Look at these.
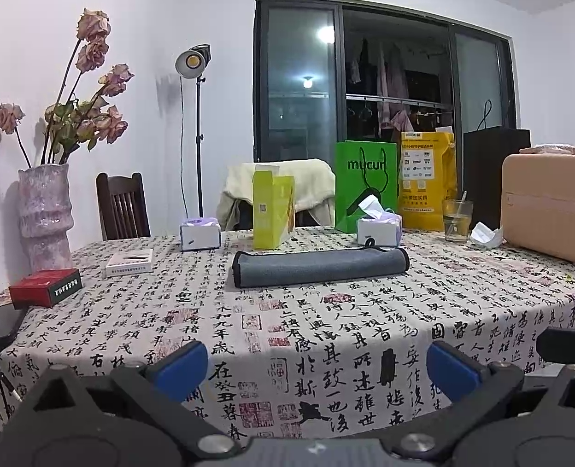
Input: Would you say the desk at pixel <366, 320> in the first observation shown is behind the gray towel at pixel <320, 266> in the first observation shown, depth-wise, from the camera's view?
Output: no
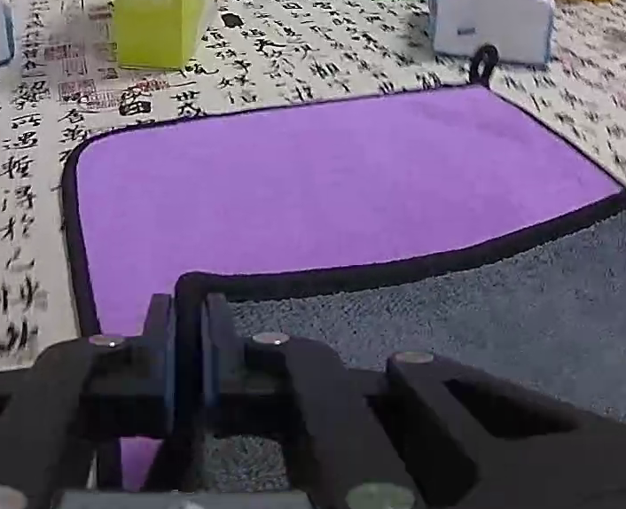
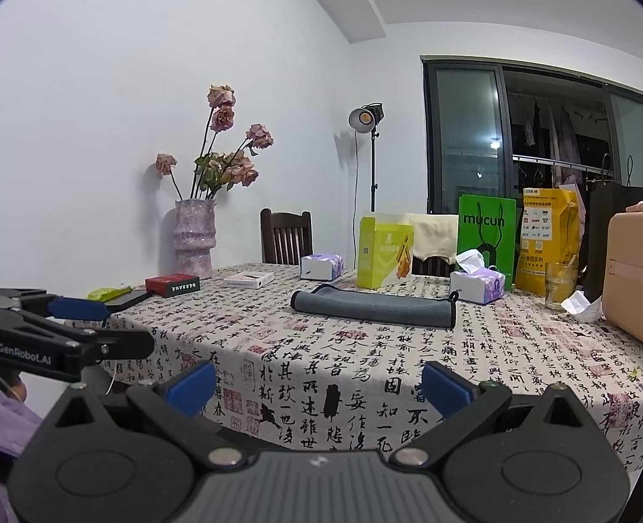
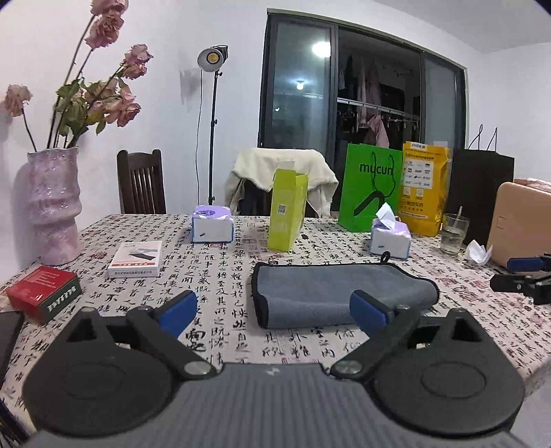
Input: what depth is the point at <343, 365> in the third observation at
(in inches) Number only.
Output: 13.9
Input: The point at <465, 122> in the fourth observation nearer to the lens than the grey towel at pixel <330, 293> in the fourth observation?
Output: no
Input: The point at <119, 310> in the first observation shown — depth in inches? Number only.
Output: 17.4
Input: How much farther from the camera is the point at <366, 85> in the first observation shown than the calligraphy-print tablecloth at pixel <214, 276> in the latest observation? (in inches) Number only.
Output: 106.8
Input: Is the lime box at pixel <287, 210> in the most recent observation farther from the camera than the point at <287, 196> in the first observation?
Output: no
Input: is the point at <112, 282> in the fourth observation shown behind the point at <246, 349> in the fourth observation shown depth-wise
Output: yes
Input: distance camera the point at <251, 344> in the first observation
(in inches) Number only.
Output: 13.4
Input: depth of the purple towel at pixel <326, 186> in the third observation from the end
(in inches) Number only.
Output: 13.0
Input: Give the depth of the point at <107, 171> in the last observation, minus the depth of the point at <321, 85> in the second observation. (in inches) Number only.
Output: 12.7
